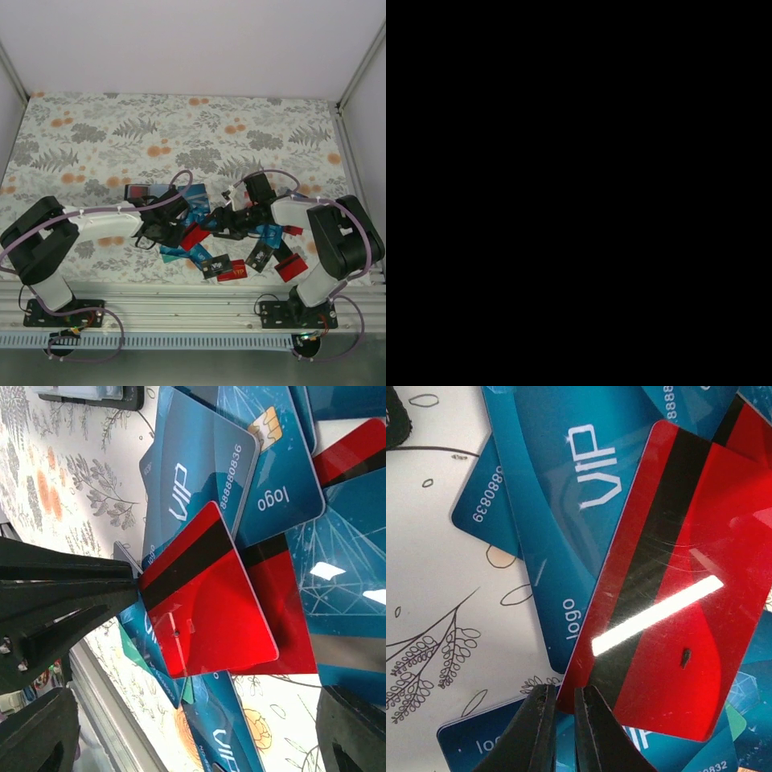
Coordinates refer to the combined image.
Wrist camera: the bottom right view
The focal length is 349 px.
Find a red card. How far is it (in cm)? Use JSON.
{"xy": [701, 588], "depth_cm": 10.3}
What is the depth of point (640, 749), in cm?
10.9
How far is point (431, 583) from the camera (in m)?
0.092
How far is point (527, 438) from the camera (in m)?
0.087
